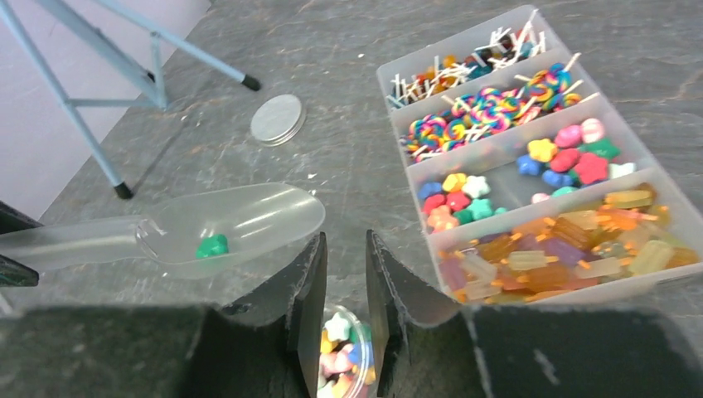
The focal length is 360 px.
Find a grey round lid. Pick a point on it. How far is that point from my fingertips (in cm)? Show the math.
Where the fingertips would meet: pixel (346, 240), depth ≈ 15.0 cm
Grey round lid: pixel (279, 116), depth ≈ 50.2 cm
Ahead = object depth − fingertip depth = 50.2 − 15.0 = 35.2 cm
Right of the fingertips ≈ -9.7 cm
Down from the fingertips ≈ -13.4 cm
Distance = √(ahead² + right² + down²) = √(35.2² + (-9.7)² + (-13.4)²) = 38.9 cm
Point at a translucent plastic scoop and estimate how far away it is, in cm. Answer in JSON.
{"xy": [264, 215], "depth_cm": 25.3}
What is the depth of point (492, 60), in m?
0.379
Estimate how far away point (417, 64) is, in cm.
40.5
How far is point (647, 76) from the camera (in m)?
0.342
